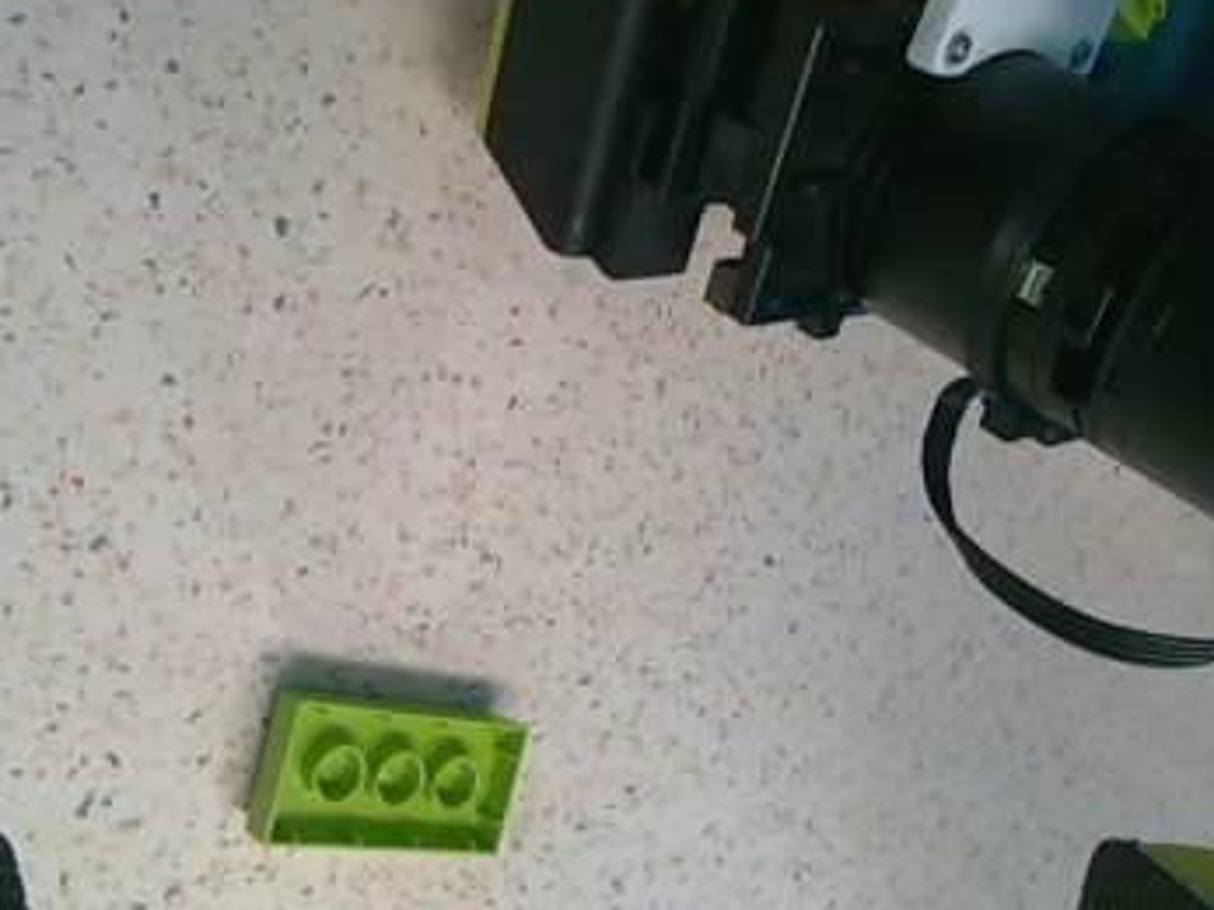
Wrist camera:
For the green lego at column 379, row 778, the width is 3.2 centimeters.
The z-distance from the camera to the green lego at column 379, row 778 is 30.0 centimeters.
